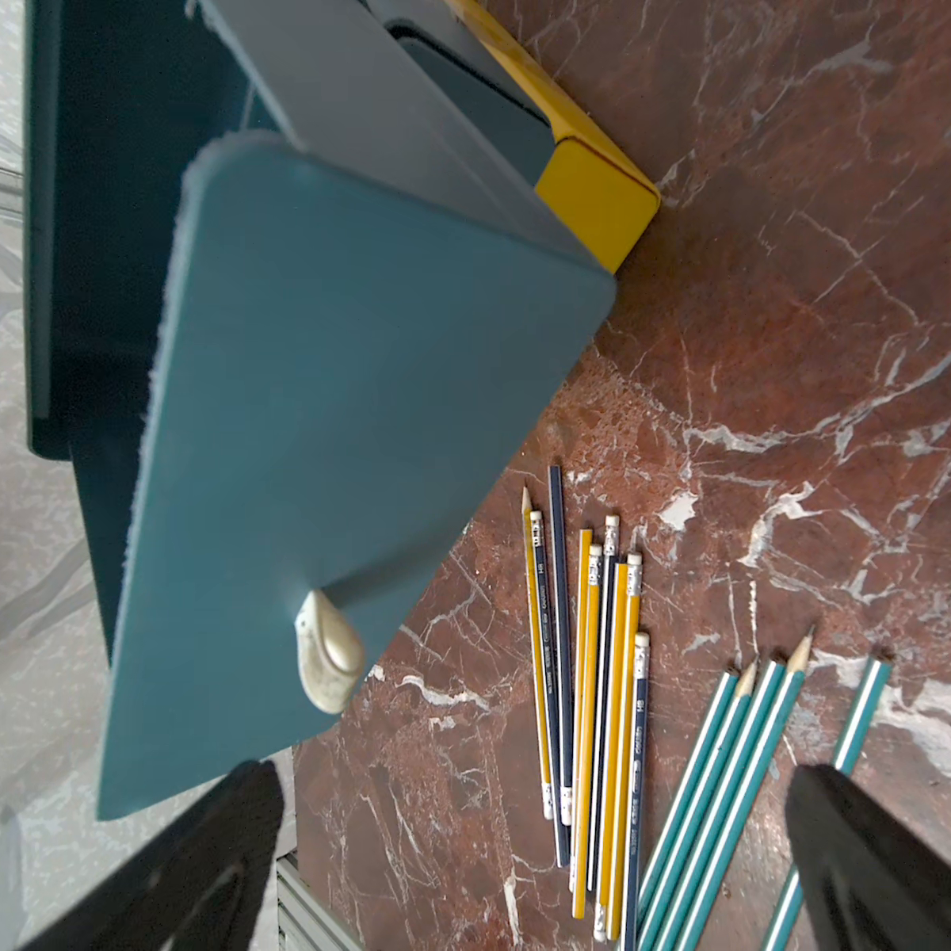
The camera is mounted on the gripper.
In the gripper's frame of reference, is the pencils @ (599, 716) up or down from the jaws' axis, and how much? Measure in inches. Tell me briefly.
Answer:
Shift 5.7 inches down.
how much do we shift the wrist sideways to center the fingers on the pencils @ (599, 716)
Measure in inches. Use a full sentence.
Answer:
Measured left/right from the fingertips, the pencils @ (599, 716) sits 1.4 inches to the right.
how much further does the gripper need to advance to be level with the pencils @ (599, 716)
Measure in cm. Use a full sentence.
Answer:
The forward offset of the pencils @ (599, 716) from the gripper's fingertips along the tool axis is 14.0 centimetres.
